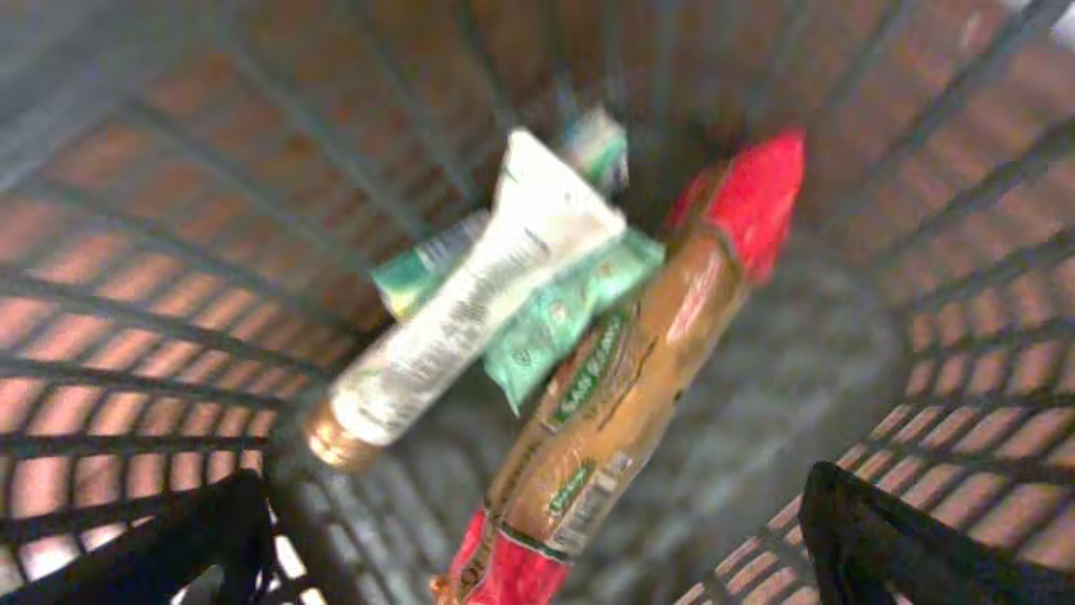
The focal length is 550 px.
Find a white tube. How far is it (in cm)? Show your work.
Pixel: (555, 219)
Endpoints: (340, 422), (576, 174)
Size in the image = √((576 - 340)² + (422 - 174)²) = 342 px
Real size ≈ 18.0 cm
Distance = focal length × real size / size in the image = 550 × 18.0 / 342 = 28.9 cm
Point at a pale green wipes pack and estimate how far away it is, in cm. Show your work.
Pixel: (534, 341)
Endpoints: (498, 383), (641, 234)
Size in the image = √((641 - 498)² + (383 - 234)²) = 207 px
Real size ≈ 11.9 cm
Distance = focal length × real size / size in the image = 550 × 11.9 / 207 = 31.6 cm
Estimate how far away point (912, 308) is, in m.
0.287
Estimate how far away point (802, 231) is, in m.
0.324
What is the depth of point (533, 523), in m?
0.253
